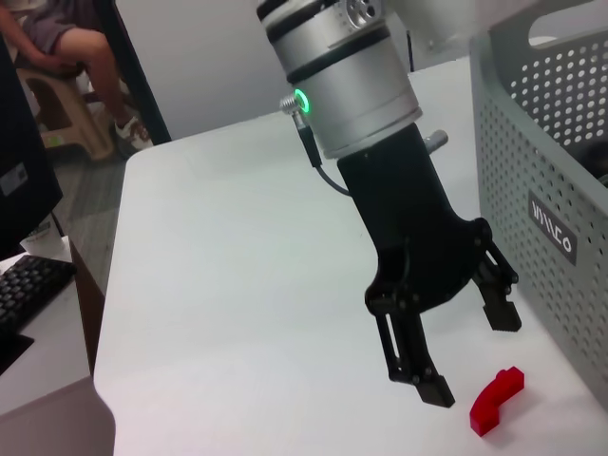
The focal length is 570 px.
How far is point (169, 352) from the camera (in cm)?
48.1
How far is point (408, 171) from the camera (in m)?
0.291
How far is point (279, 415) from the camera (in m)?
0.411
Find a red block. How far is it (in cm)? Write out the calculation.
Position in the image: (496, 400)
Endpoints: (473, 431), (517, 368)
Apparent size = √((517 − 473)² + (431 − 368)²) = 77 px
Real size ≈ 5.3 cm
Depth = focal length × real size / apparent size = 570 × 5.3 / 77 = 39.2 cm
